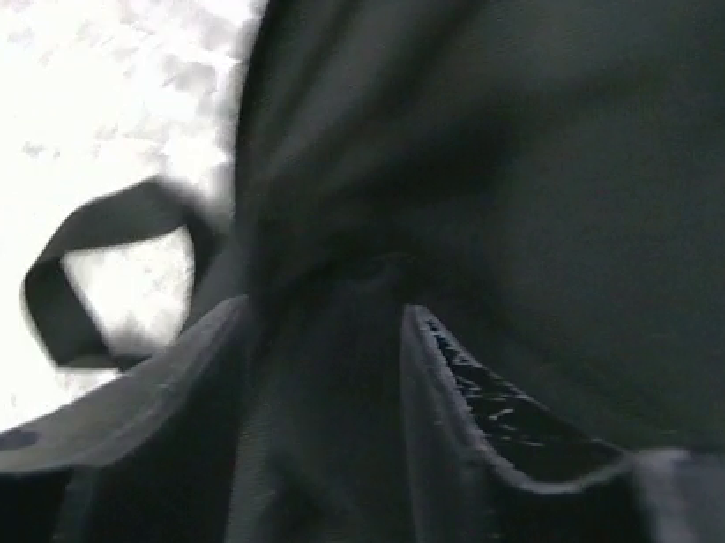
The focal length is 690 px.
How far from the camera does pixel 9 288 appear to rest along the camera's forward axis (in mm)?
335

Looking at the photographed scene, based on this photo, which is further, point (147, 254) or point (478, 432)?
point (147, 254)

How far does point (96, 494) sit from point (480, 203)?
0.501ft

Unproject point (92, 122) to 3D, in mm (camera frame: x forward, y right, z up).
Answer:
(306, -122, 67)

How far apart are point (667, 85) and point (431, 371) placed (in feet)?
0.39

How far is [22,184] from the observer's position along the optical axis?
1.060 ft

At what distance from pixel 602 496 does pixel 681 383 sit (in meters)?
0.17

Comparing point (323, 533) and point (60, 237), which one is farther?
point (60, 237)

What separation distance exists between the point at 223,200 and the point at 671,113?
0.18 m

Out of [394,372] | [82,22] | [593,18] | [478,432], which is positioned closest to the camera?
[478,432]

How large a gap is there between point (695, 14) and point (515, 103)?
4.9 centimetres

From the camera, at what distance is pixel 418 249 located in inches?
8.07

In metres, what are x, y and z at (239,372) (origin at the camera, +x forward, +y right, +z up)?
(0.130, -0.023, -0.019)

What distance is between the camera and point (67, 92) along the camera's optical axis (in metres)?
0.31

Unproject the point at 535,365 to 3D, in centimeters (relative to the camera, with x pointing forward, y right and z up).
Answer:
(20.1, 5.0, -2.7)

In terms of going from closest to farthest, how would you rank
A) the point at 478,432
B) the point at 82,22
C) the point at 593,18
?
1. the point at 478,432
2. the point at 593,18
3. the point at 82,22

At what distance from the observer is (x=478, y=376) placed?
101mm

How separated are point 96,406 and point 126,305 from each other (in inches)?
9.36

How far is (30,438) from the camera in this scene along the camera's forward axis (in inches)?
3.02

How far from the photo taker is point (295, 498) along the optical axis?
18.5cm

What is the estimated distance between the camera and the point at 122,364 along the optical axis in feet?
1.04

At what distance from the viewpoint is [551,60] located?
0.18m

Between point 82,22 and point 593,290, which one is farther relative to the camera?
point 82,22
